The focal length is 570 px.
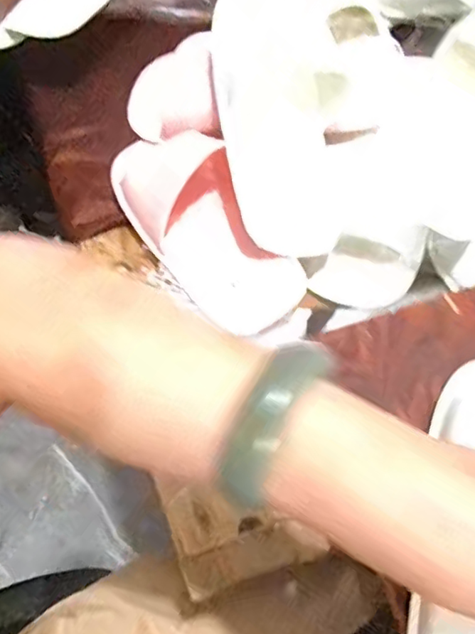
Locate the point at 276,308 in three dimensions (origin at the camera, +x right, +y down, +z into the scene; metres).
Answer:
(0.028, -0.006, 0.406)

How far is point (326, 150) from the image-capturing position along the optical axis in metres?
0.475

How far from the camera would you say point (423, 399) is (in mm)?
351

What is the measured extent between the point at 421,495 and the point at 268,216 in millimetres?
281

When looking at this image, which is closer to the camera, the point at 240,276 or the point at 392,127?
the point at 240,276

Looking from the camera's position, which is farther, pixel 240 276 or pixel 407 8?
pixel 407 8

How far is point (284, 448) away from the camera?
0.190m

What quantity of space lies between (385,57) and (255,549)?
406mm

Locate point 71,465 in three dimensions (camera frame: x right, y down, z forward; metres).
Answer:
(-0.284, 0.253, 0.972)

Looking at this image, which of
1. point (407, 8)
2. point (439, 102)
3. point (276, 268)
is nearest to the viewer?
point (276, 268)

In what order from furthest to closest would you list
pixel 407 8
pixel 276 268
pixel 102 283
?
pixel 407 8 > pixel 276 268 > pixel 102 283

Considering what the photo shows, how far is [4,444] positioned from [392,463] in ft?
3.123

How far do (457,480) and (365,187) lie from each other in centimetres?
32.9

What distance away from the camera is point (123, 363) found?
0.196 m

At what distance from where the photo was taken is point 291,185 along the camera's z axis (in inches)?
17.80

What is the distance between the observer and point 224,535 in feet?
1.167

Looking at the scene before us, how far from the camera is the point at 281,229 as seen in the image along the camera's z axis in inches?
16.92

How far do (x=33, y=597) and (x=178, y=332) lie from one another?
1.415ft

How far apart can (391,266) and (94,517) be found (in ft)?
2.310

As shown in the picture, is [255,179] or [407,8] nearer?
[255,179]

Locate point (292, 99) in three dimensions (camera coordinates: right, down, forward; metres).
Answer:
(0.046, -0.180, 0.469)

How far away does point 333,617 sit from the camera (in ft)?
1.556

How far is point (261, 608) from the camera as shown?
44.0 cm
